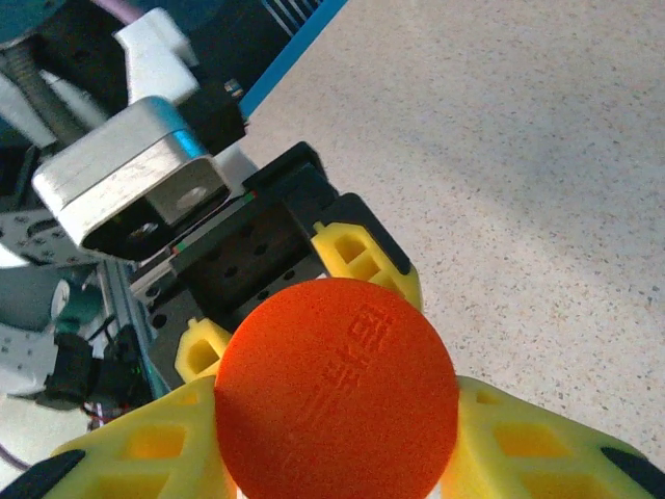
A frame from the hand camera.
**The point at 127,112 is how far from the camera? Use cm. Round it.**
11 centimeters

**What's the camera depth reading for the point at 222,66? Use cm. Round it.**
71 centimeters

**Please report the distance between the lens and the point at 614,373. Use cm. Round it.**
30 centimeters

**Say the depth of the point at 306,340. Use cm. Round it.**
8 centimeters

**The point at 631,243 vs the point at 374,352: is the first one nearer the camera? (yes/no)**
no

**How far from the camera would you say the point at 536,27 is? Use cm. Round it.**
44 centimeters

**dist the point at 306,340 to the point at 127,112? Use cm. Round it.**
8 centimeters

